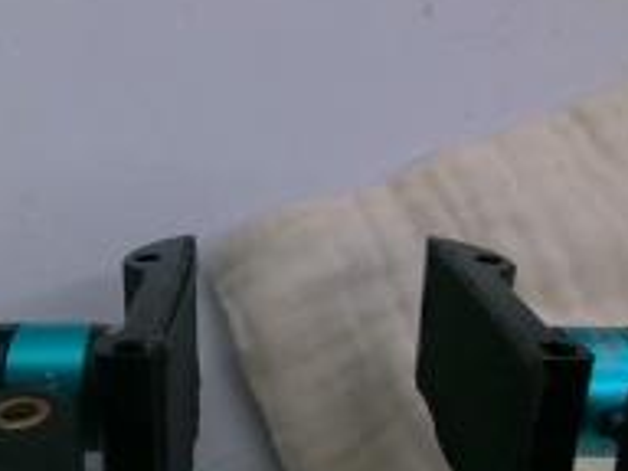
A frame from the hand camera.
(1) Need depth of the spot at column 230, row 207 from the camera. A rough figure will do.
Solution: 13cm
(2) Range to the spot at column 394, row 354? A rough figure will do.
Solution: 12cm
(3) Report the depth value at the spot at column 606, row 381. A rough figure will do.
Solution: 8cm
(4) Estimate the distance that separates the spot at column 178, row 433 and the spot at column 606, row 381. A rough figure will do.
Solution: 5cm
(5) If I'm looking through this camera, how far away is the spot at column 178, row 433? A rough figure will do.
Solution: 8cm
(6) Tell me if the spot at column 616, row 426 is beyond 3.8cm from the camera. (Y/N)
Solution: Y
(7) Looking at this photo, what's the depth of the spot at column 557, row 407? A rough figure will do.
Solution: 7cm
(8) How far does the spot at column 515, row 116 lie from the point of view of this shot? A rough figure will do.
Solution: 16cm
